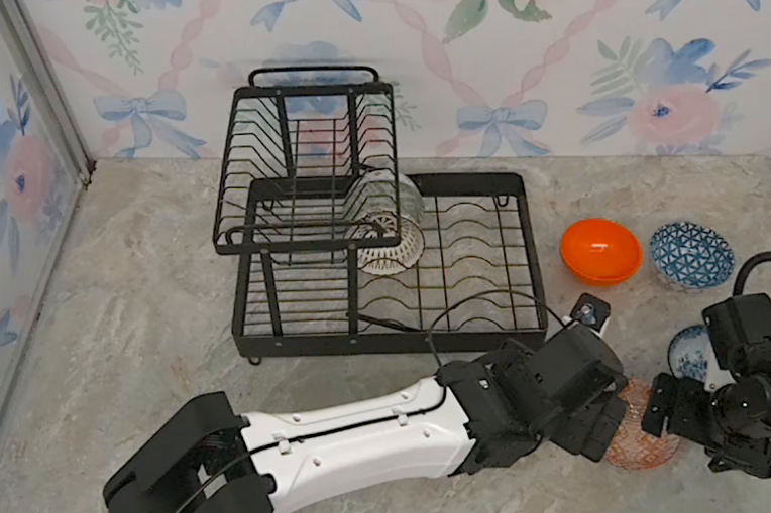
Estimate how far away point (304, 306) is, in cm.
105.6
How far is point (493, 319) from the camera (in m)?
1.026
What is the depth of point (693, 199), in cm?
118.6
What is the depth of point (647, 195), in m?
1.191
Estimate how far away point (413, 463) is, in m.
0.543
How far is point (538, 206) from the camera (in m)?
1.176
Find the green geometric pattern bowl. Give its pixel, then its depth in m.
(406, 197), 1.096 m
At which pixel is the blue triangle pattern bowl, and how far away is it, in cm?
(684, 255), 109.3 cm
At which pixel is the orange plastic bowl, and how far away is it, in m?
(594, 252), 1.080 m
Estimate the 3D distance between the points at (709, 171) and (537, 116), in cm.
29.6
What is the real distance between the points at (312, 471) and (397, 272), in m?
0.601
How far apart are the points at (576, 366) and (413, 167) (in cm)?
66.5
